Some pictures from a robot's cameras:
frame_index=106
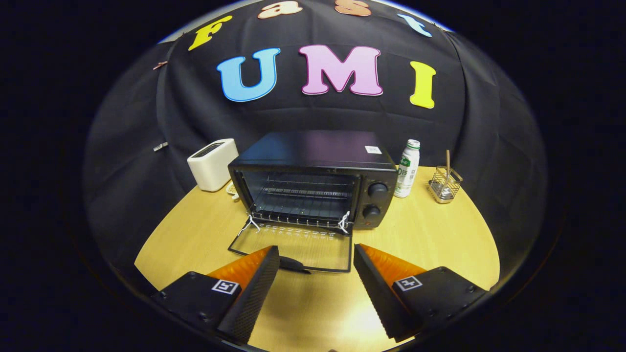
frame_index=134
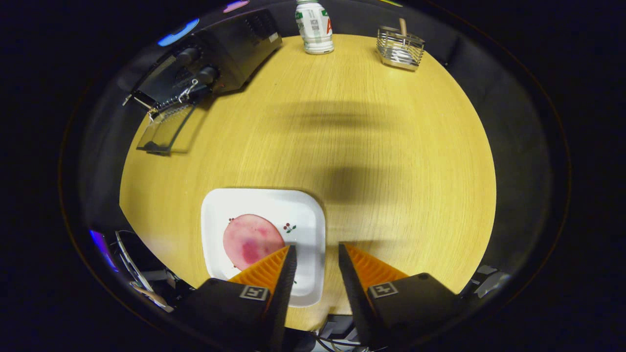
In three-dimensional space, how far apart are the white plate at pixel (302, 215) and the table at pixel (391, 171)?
10.3 centimetres

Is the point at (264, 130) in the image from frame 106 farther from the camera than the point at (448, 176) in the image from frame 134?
yes

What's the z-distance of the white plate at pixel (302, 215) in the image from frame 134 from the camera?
15.8 centimetres

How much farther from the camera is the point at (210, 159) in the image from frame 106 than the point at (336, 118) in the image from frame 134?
31.1 centimetres

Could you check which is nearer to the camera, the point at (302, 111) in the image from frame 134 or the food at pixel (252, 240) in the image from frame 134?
the food at pixel (252, 240) in the image from frame 134

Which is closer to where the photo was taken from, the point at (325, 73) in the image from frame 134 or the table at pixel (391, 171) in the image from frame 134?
the table at pixel (391, 171) in the image from frame 134

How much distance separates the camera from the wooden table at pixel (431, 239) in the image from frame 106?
29.6 centimetres

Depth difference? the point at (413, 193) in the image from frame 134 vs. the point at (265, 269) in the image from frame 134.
4.5 centimetres

